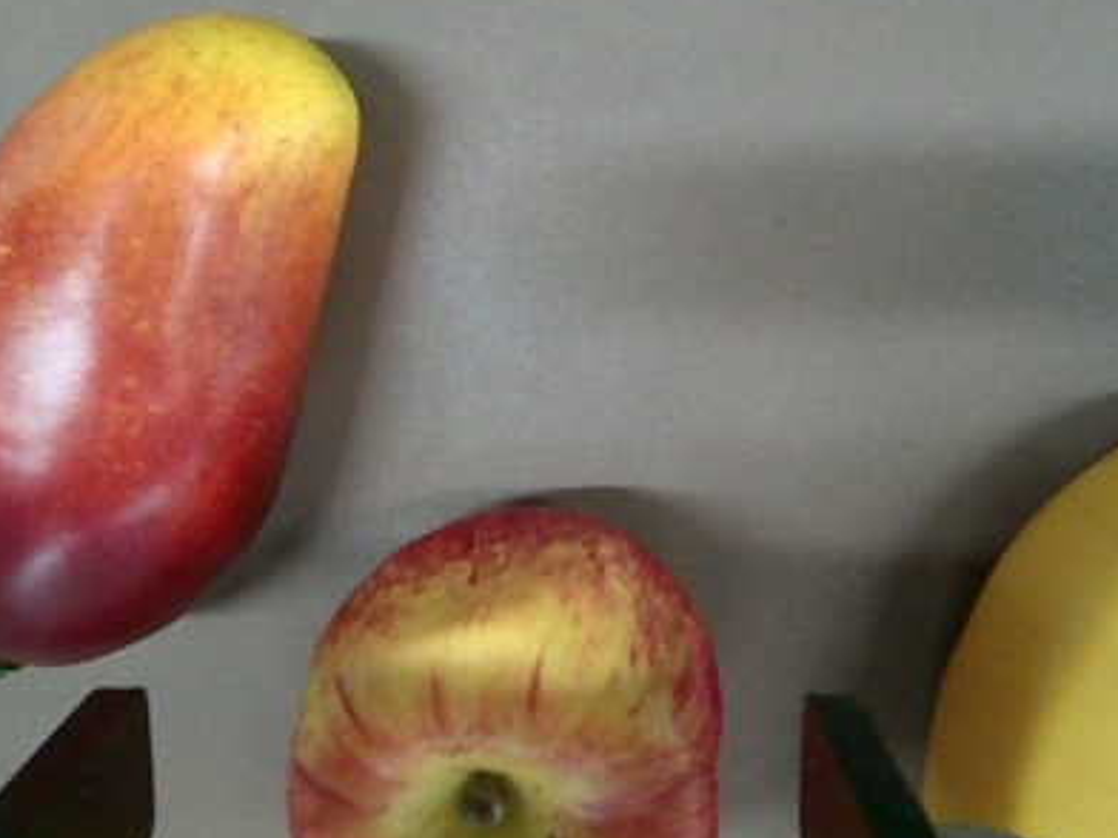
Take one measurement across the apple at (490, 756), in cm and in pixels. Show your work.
True span ≈ 6.1 cm
Edges: (292, 756), (717, 756)
Apparent span = 717 - 292 = 425 px
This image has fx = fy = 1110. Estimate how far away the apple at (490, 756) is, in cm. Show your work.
Distance from the camera = focal length * true span / apparent span = 1110 * 6.1 / 425 = 15.9 cm
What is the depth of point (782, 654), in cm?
20.8
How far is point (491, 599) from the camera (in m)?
0.160
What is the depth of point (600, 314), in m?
0.209
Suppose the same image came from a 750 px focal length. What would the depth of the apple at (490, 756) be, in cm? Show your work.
Distance from the camera = focal length * true span / apparent span = 750 * 6.1 / 425 = 10.8 cm
